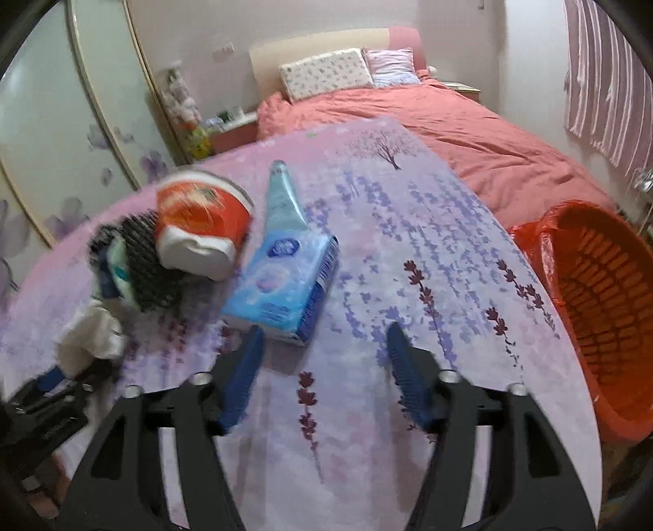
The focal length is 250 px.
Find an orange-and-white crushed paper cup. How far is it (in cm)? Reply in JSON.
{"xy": [200, 229], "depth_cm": 15.5}
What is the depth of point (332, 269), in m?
0.16
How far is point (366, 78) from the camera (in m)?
1.54
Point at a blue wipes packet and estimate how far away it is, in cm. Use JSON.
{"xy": [282, 282], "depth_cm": 14.3}
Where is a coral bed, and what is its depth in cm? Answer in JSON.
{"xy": [469, 135], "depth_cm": 85.7}
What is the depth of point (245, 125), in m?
1.61
